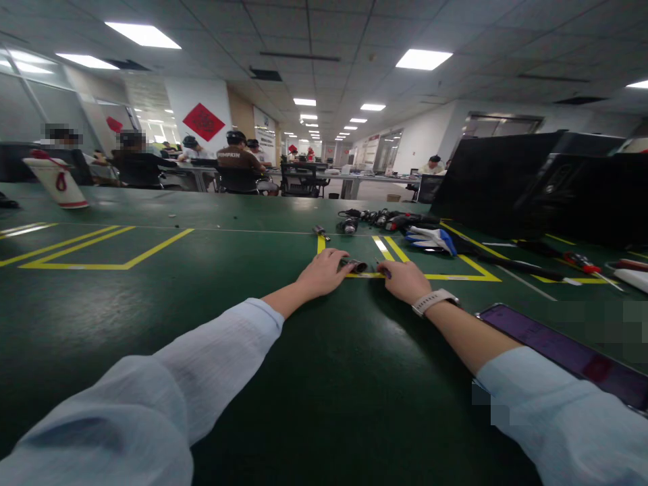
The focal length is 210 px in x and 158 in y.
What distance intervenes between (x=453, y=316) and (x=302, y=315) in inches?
8.33

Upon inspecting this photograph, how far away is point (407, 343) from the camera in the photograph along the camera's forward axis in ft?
0.908

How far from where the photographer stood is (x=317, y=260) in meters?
0.390

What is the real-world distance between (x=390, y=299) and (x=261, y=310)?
213 millimetres

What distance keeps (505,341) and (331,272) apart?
243 mm

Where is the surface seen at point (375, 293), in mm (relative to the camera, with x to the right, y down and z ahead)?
(92, 120, 376)

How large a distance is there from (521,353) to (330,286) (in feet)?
0.783

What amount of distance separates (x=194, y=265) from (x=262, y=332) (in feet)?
4.100

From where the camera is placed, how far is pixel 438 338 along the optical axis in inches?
11.21

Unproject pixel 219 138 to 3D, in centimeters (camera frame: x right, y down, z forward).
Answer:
(-272.3, -360.0, 543.6)

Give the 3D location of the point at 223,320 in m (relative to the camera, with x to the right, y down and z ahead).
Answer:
(-0.113, 0.116, 0.237)

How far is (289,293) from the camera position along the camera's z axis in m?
0.308

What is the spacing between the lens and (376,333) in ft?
0.961

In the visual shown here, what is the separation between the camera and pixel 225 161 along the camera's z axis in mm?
2449

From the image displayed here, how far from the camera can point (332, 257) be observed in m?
0.384

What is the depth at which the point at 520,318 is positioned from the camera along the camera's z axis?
335 mm

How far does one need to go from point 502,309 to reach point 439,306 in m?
0.153

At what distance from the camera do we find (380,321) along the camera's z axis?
1.023ft
